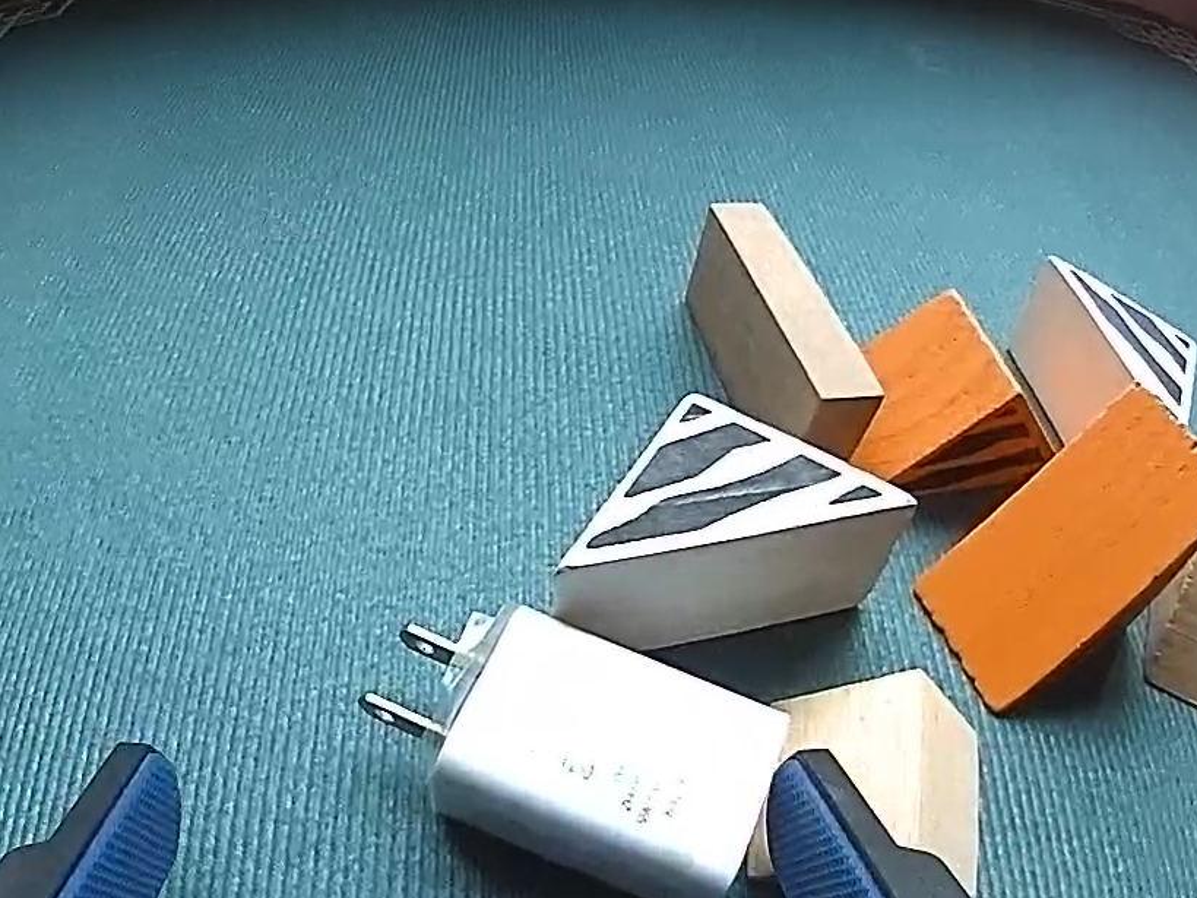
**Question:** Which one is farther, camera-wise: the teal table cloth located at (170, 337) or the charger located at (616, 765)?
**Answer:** the teal table cloth

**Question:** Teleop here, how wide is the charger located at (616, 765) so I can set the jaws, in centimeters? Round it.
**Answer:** roughly 3 cm

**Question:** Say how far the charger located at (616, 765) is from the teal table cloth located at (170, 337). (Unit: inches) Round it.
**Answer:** roughly 6 in

